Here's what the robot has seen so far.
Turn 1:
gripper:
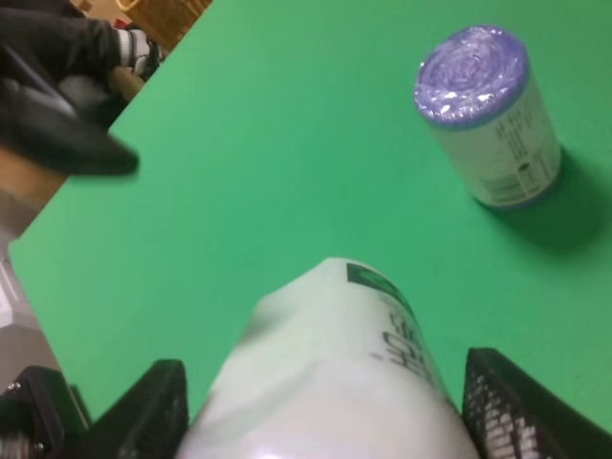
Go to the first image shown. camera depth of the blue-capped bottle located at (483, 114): 31.0 centimetres
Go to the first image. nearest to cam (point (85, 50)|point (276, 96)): point (276, 96)
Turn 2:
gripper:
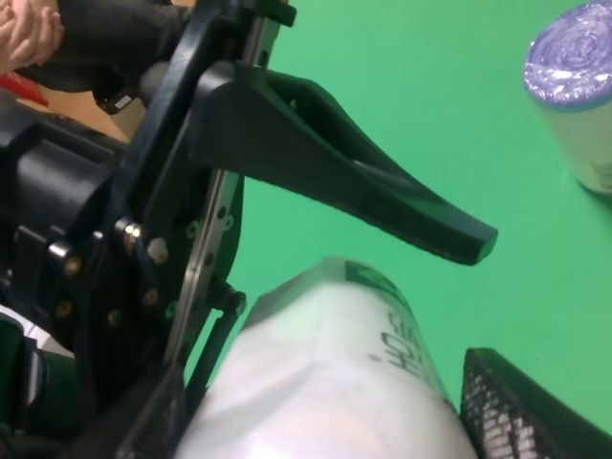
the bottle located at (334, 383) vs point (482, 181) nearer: the bottle located at (334, 383)
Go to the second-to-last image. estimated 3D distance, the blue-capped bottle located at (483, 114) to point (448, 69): 3.8 centimetres
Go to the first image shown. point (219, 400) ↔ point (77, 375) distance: 49.9 centimetres
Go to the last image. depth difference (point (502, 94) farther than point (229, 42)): 31.0 centimetres
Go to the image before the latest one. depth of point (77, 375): 56.4 centimetres
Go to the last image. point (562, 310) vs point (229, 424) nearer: point (229, 424)
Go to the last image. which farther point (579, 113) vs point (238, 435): point (579, 113)
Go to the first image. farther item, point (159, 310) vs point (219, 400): point (159, 310)
